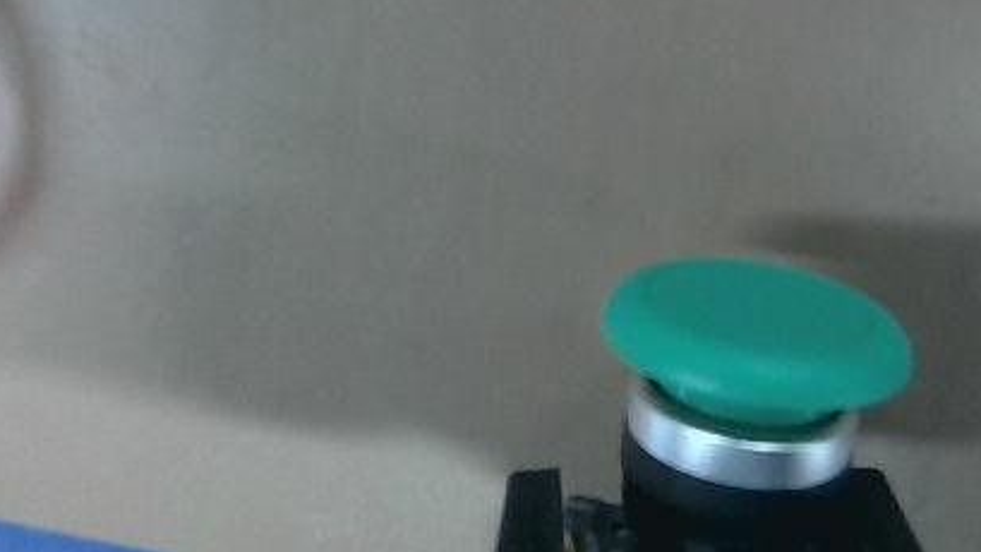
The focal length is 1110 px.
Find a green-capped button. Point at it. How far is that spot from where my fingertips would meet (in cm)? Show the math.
Where the fingertips would meet: pixel (692, 536), depth ~ 16.0 cm
Green-capped button: pixel (756, 344), depth ~ 14.3 cm
Forward = object depth - fingertip depth = 14.3 - 16.0 = -1.7 cm
Right of the fingertips ~ 0.7 cm
Down from the fingertips ~ -3.1 cm
Straight-line distance = sqrt(forward**2 + right**2 + down**2) = sqrt((-1.7)**2 + 0.7**2 + (-3.1)**2) = 3.6 cm
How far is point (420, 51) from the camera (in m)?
0.184
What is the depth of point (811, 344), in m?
0.144
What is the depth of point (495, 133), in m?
0.184
